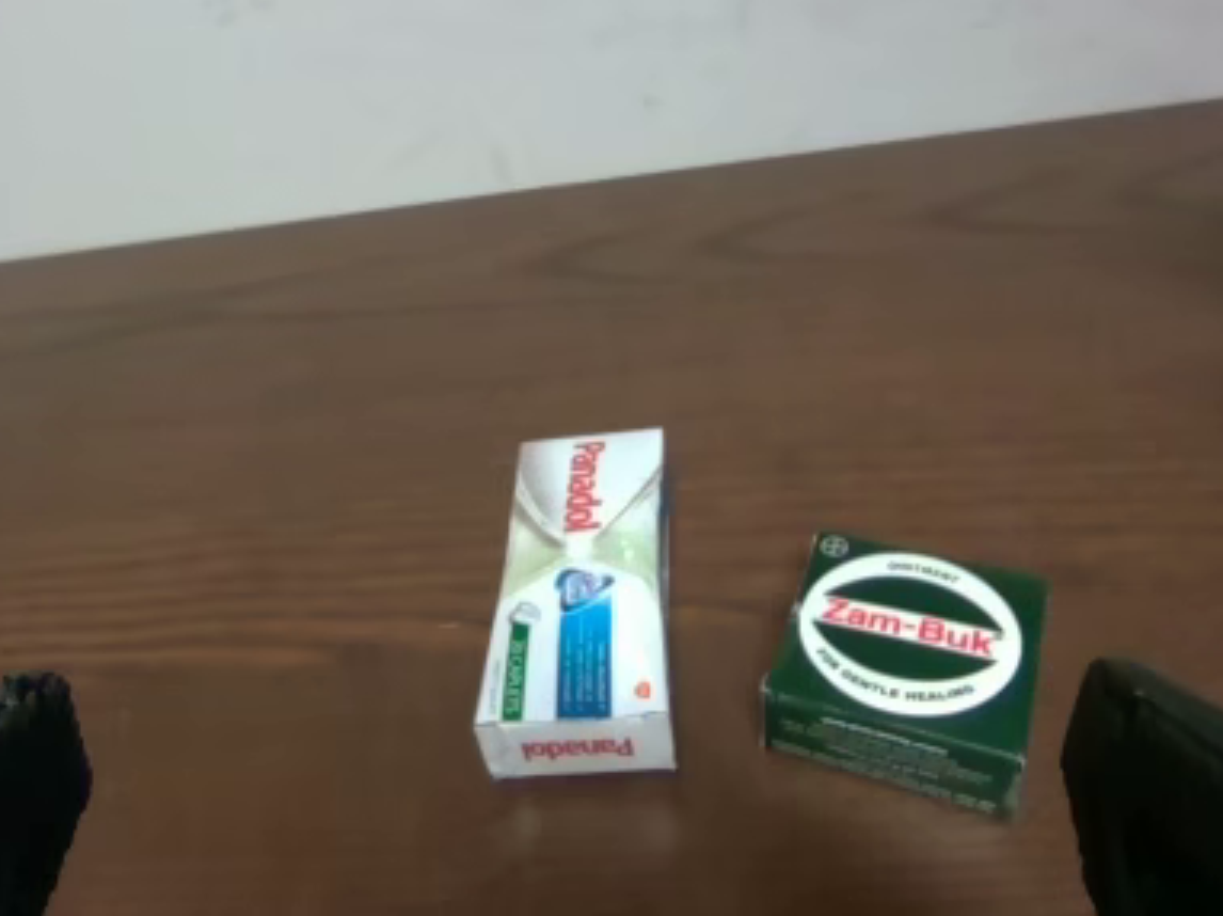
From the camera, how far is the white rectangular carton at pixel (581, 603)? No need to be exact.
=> approximately 29 cm
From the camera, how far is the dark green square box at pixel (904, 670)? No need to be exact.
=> approximately 26 cm
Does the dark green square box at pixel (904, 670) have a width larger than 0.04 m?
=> yes
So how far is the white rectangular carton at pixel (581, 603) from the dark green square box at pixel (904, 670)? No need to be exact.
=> approximately 9 cm
